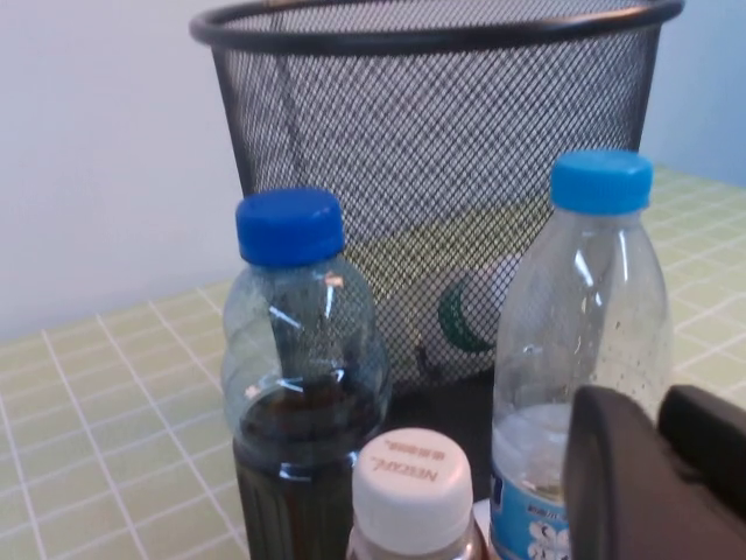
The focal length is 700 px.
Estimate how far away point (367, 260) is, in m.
0.37
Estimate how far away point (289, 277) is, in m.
0.26
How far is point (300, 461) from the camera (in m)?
0.28
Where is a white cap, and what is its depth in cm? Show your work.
Position in the image: (410, 491)
Endpoints: (353, 491), (471, 491)
Apparent size = 471 − 353 = 118 px
True size ≈ 3.1 cm
Depth = focal length × true size / apparent size = 700 × 3.1 / 118 = 18.4 cm
